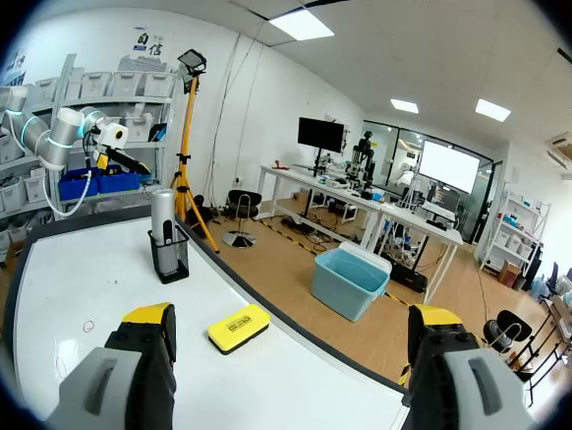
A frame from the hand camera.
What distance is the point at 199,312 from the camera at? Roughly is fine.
~33 cm
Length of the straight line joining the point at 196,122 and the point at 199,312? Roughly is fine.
~253 cm
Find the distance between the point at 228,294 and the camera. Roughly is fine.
~40 cm
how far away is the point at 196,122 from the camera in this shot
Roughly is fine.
~225 cm
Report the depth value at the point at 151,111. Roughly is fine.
~167 cm
